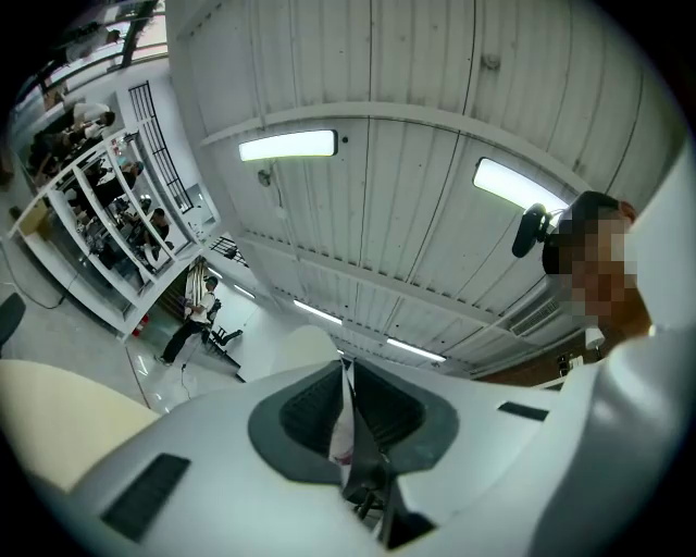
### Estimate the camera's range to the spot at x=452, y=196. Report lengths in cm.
approx. 125.6cm

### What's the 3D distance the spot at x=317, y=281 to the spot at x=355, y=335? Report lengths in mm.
approx. 2435mm

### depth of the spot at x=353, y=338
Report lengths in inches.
approx. 204.1in

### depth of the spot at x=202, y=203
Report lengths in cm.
approx. 567.6cm

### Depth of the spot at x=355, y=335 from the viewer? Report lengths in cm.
approx. 492.1cm

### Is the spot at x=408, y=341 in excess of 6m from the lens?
no

